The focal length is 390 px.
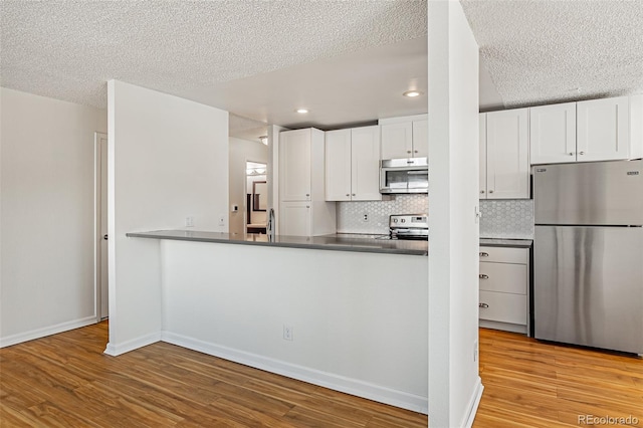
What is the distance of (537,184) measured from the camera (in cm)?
359

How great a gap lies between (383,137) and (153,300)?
10.0 ft

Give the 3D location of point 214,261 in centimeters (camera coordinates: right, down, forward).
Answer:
(-87, 39, 321)

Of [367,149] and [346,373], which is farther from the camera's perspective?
[367,149]

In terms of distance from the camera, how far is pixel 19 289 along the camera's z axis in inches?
140

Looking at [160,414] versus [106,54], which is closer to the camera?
[160,414]

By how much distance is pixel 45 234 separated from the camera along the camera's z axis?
373cm

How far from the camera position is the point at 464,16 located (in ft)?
6.96

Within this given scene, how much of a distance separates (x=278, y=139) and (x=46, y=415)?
12.3 ft

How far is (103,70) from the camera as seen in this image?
304cm

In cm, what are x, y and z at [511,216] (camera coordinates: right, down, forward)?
(211, 3, 436)

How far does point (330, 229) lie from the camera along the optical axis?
17.6 feet

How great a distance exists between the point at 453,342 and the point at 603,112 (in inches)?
118

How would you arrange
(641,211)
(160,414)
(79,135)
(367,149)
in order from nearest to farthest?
1. (160,414)
2. (641,211)
3. (79,135)
4. (367,149)

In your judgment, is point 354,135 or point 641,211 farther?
point 354,135

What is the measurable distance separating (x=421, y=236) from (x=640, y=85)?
248cm

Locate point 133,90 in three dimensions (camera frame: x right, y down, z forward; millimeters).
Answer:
(-1612, -1053, 3373)

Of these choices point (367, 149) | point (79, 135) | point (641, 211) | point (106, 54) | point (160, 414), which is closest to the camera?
point (160, 414)

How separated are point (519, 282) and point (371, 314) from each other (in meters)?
2.10

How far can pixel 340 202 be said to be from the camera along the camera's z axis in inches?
217

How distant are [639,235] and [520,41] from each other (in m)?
2.01

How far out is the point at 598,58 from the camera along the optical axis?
2.75 metres

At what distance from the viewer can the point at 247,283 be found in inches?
118
